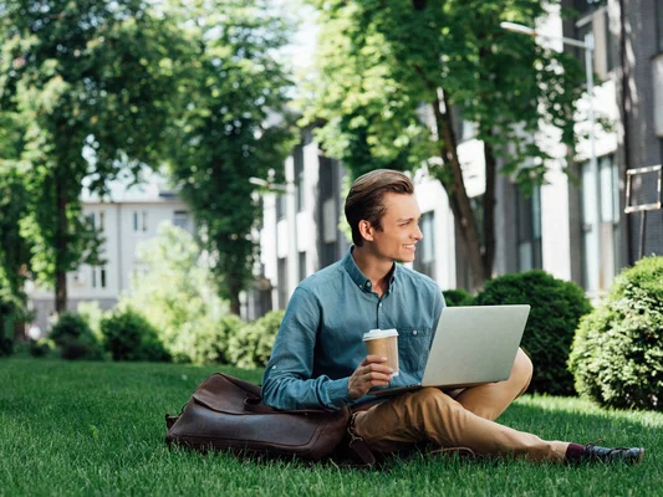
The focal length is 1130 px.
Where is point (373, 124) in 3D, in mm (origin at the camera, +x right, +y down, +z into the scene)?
(794, -2323, 21164)

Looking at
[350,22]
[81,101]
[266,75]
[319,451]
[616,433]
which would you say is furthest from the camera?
[266,75]

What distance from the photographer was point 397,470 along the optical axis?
5.55 m

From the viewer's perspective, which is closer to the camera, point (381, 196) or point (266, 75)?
point (381, 196)

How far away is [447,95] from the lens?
20399mm

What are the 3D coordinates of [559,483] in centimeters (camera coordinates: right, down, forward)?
(99, 103, 491)

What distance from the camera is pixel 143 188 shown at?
2976cm

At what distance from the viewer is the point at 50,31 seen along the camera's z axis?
27581mm

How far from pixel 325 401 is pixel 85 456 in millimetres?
1418

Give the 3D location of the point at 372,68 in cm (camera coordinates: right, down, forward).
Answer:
(71, -309, 1938)

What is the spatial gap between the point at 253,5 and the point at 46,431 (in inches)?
1331

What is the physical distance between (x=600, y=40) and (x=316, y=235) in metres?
24.2

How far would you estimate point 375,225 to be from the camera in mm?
5802

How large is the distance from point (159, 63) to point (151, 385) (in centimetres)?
1641

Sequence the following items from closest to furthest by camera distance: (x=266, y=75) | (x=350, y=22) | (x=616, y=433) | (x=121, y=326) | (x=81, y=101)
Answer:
1. (x=616, y=433)
2. (x=350, y=22)
3. (x=81, y=101)
4. (x=121, y=326)
5. (x=266, y=75)

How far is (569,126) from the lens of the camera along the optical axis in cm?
2083

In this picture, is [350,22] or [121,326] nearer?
[350,22]

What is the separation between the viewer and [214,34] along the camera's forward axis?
3930 centimetres

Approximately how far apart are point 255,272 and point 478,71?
73.8 feet

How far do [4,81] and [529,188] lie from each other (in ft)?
45.5

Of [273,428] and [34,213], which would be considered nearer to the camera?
[273,428]

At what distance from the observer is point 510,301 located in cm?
1340

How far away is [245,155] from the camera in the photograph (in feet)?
131
